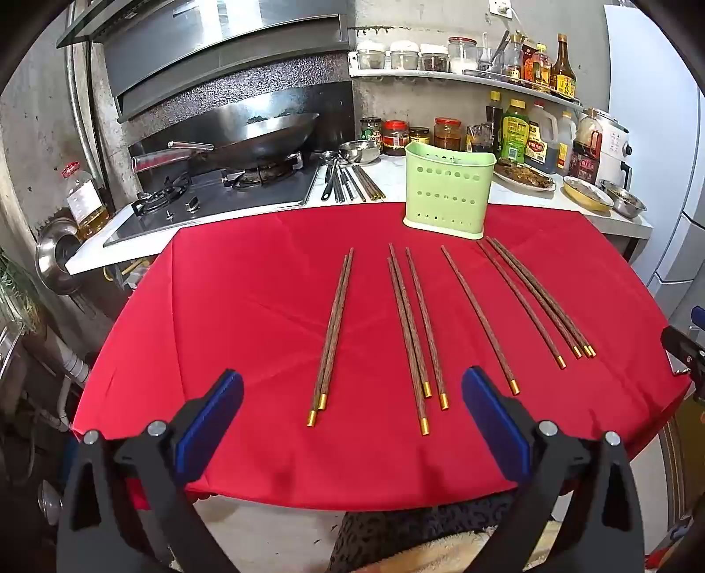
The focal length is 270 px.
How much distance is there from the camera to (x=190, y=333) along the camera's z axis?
31.6 centimetres

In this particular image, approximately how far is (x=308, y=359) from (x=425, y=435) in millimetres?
143

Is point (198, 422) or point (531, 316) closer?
point (198, 422)

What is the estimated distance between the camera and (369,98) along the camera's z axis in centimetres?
70.2

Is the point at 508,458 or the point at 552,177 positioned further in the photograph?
the point at 552,177

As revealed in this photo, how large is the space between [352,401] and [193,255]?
0.405m

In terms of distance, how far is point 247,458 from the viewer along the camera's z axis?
0.205 m

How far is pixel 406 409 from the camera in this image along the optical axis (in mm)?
234

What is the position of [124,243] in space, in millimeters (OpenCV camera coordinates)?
(-667, -155, 575)

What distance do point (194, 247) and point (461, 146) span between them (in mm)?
884

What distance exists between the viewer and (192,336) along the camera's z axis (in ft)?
1.028

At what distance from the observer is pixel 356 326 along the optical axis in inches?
12.17

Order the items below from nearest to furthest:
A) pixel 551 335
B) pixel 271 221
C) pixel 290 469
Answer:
pixel 290 469, pixel 551 335, pixel 271 221

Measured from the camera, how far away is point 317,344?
295 mm

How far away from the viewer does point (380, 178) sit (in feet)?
2.099

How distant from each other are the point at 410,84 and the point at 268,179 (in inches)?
21.62

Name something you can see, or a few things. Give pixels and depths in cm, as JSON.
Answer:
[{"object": "red cloth", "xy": [246, 309], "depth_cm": 34.0}, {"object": "light green perforated utensil holder", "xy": [447, 189], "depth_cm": 37.9}]

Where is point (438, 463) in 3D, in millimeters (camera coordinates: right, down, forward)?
(74, 143, 194)
